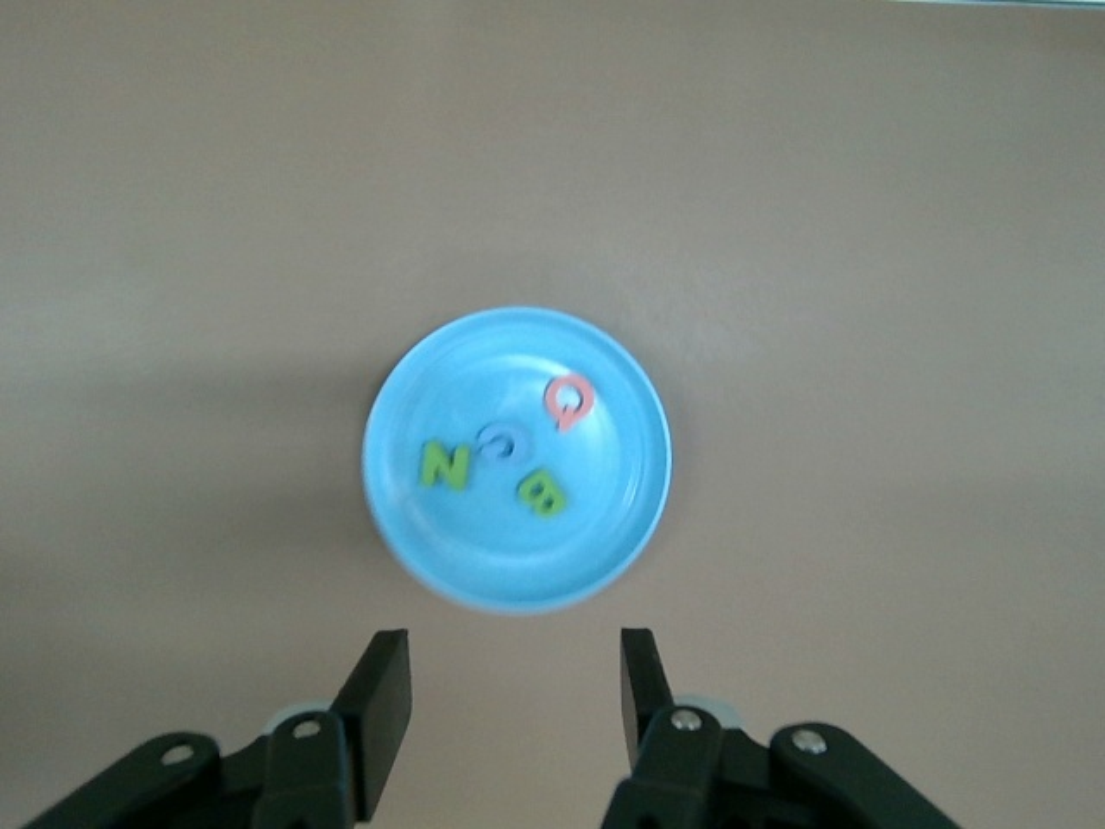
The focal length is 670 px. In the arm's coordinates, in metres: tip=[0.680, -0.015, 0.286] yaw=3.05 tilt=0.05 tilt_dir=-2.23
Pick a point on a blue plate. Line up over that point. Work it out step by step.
Blue plate: pixel (515, 458)
Going straight down, the gripper lands at: (526, 474)
Error right in the image ≈ -0.007 m
Error up in the image ≈ 0.010 m
Image right, in the arm's axes = (cos(yaw), sin(yaw)) = (cos(3.05), sin(3.05)) = (-0.996, 0.091)
Image up, in the arm's axes = (-sin(yaw), cos(yaw)) = (-0.091, -0.996)
Move = error right × image right + error up × image up = -0.007 × (-0.996, 0.091) + 0.010 × (-0.091, -0.996) = (0.006, -0.011) m
Target = tip + move = (0.680, -0.015) + (0.006, -0.011) = (0.686, -0.026) m
Distance to move = √(0.006² + (-0.011)²) = 0.013 m
Lined up already (within 0.02 m)? 0.013 < 0.02, so yes
